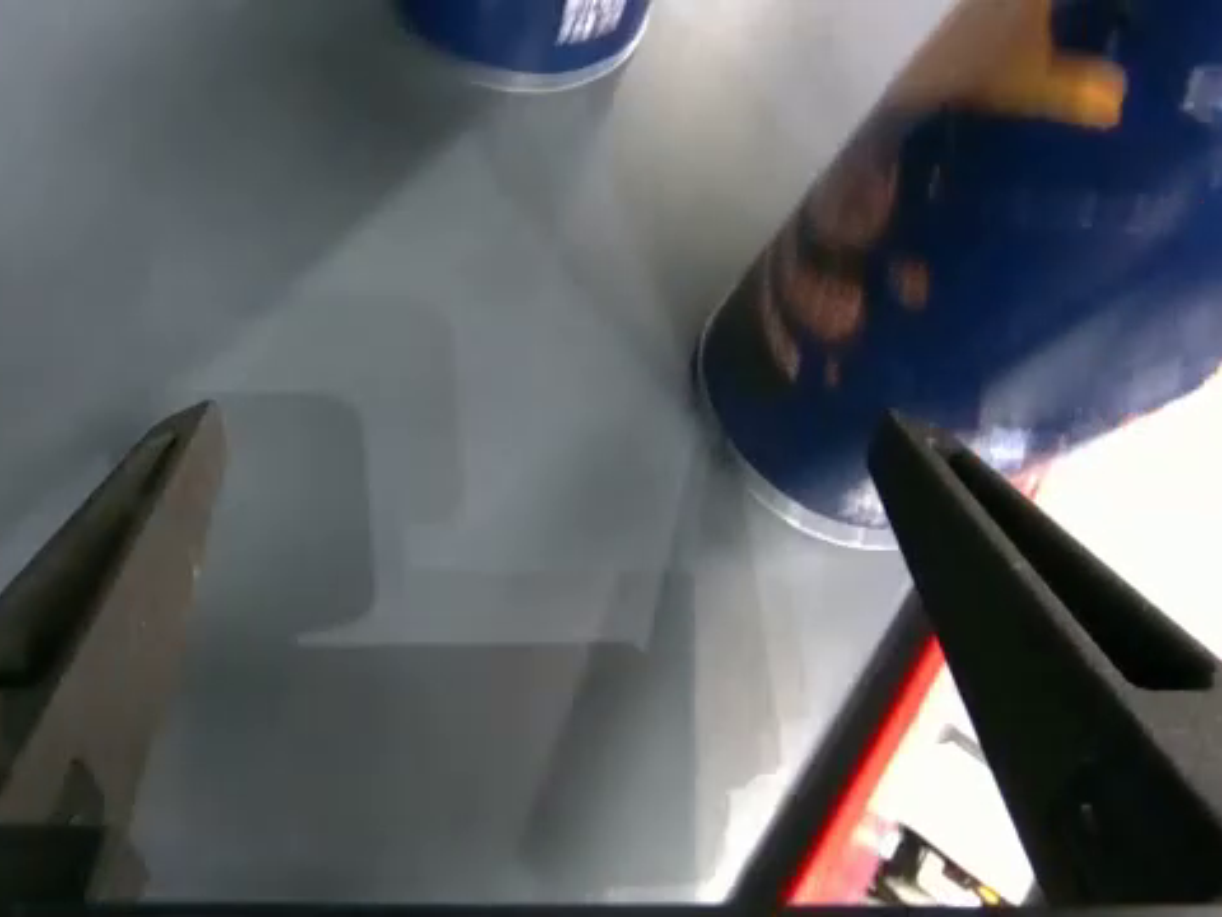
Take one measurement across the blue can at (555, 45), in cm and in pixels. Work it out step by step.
Real size ≈ 4.6 cm
Endpoints: (436, 45), (635, 45)
Size in pixels = 635 - 436 = 199 px
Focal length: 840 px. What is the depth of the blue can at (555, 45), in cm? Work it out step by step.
Depth = focal length * real size / size in pixels = 840 * 4.6 / 199 = 19.4 cm
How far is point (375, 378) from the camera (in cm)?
15.9
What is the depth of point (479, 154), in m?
0.182
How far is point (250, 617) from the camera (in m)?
0.141
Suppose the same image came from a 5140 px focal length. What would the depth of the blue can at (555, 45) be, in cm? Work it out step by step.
Depth = focal length * real size / size in pixels = 5140 * 4.6 / 199 = 118.8 cm
